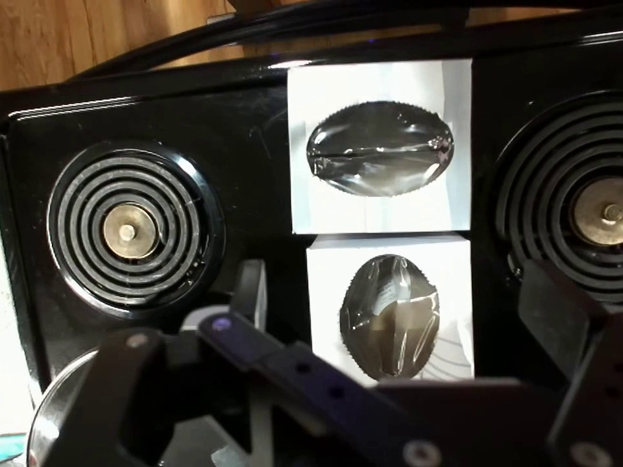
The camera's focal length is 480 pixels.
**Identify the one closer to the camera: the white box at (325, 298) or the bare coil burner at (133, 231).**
the white box

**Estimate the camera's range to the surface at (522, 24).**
around 41 centimetres

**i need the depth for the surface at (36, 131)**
around 47 centimetres

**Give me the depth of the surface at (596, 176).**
around 42 centimetres

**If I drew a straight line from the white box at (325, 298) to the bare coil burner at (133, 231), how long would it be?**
around 23 centimetres

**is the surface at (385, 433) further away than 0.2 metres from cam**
no

